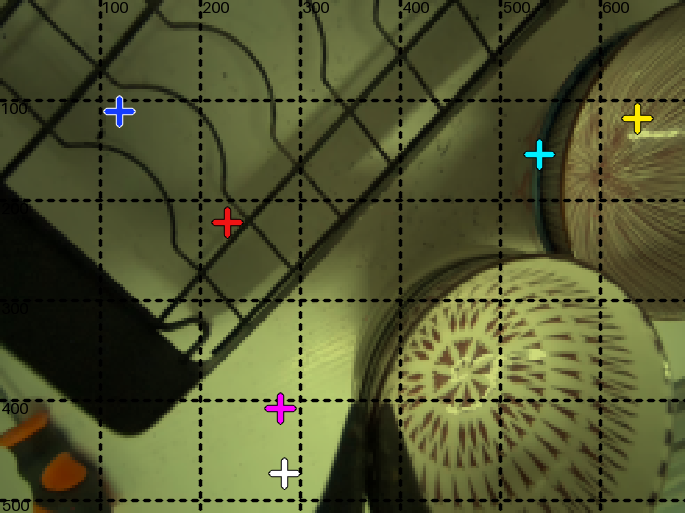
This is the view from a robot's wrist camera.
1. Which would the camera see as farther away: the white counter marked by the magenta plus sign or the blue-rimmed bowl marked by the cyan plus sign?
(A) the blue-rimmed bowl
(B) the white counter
(B)
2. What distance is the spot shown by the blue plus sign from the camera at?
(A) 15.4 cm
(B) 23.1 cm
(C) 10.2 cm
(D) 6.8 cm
(A)
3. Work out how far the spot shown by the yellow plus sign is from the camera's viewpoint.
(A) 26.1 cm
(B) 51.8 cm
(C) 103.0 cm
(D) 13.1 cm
(D)
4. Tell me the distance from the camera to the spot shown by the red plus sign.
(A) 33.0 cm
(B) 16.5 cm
(B)
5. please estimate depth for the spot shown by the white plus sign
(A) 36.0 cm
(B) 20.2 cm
(B)
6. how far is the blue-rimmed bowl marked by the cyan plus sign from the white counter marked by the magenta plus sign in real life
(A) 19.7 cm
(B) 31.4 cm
(A)
